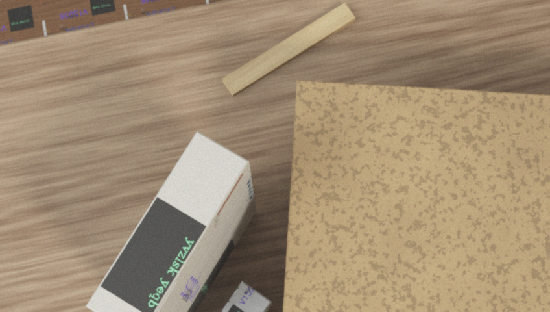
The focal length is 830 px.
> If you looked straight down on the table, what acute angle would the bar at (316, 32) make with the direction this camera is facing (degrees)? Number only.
58
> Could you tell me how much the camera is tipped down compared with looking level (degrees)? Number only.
76
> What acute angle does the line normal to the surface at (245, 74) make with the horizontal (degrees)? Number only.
90
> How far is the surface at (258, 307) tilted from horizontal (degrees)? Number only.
0
